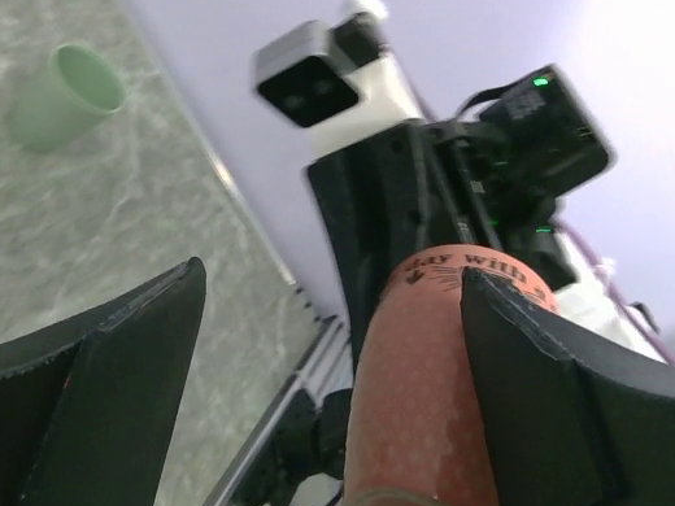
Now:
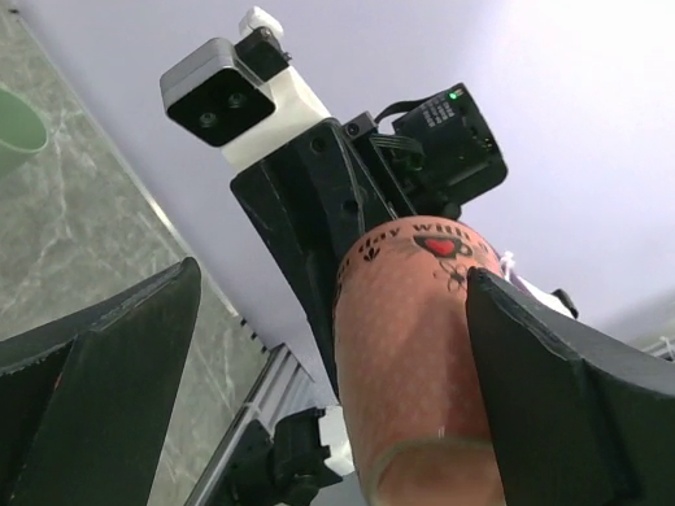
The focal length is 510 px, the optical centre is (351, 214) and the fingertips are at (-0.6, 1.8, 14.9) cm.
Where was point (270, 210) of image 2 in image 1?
[338, 204]
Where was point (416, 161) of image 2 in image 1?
[502, 155]
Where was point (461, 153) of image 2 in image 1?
[553, 145]
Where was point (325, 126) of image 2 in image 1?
[406, 129]
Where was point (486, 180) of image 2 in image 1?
[584, 171]
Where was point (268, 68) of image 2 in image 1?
[359, 57]
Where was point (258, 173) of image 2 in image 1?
[333, 164]
